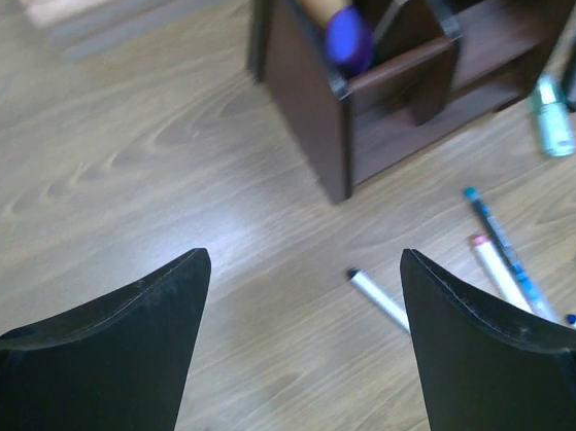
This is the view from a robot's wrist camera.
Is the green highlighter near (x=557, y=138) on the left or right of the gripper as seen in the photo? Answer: Hmm, right.
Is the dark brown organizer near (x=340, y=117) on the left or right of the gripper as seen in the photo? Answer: Hmm, right.
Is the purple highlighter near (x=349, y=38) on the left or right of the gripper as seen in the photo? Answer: Hmm, right.
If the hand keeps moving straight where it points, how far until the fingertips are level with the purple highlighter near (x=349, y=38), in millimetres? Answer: That'd be 113 mm.
